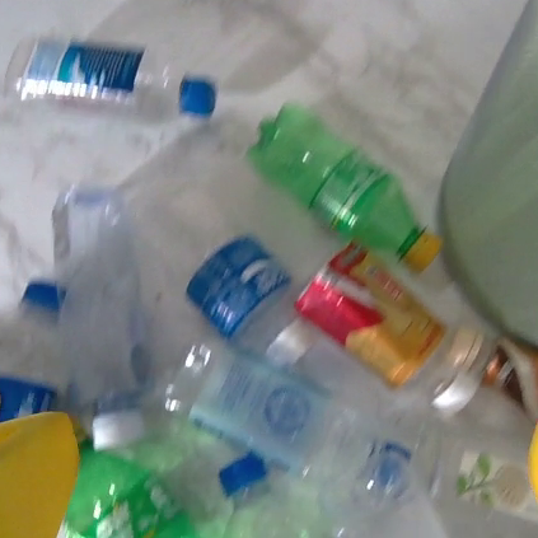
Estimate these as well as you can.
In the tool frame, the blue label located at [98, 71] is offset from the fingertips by 0.160 metres left, 0.037 metres up and 0.334 metres forward.
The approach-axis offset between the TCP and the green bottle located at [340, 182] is 0.270 metres.
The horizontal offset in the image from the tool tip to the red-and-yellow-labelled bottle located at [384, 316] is 0.051 metres right.
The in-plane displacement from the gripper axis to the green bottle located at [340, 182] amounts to 0.024 metres right and 0.032 metres down.
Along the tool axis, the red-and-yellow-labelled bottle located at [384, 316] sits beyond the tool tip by 0.206 metres.
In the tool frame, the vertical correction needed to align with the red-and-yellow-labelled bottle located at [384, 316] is 0.101 metres down.
